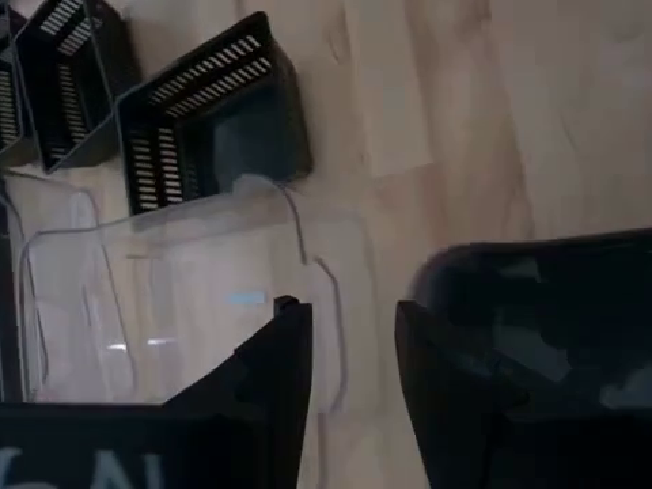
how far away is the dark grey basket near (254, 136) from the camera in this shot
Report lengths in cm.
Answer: I'd say 35.0 cm.
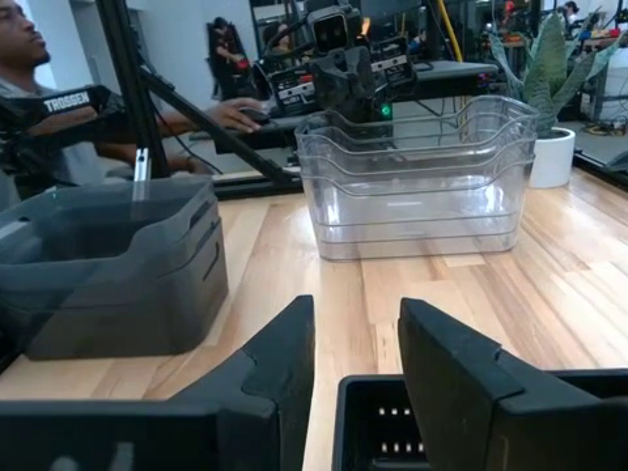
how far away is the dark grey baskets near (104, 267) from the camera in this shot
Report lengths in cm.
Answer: I'd say 33.4 cm.
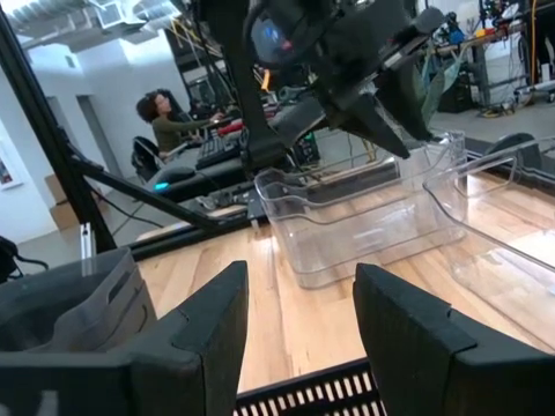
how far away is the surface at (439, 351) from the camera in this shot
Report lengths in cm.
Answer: I'd say 6.4 cm.
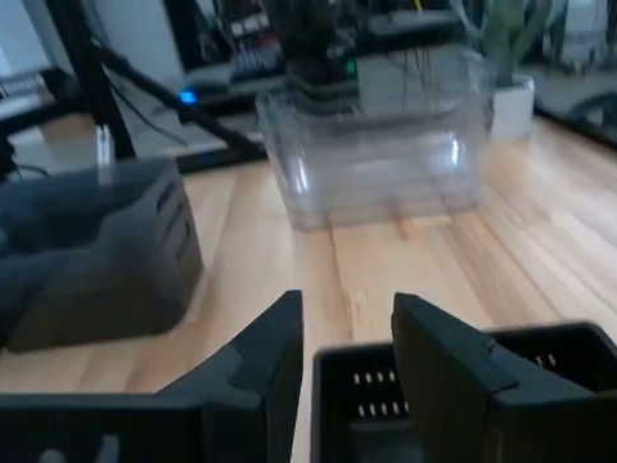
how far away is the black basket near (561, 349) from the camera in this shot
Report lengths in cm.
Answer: I'd say 22.4 cm.
